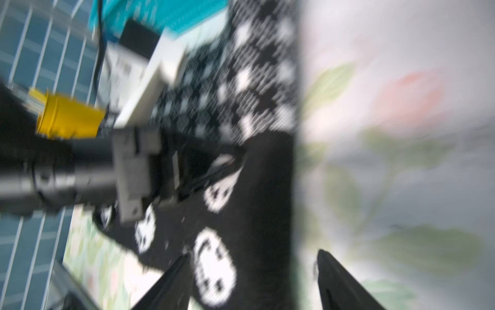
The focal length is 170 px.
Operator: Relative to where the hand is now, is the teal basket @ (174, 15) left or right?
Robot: left
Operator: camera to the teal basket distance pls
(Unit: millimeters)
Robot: 305
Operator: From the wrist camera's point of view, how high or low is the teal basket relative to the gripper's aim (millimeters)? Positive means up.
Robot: +161
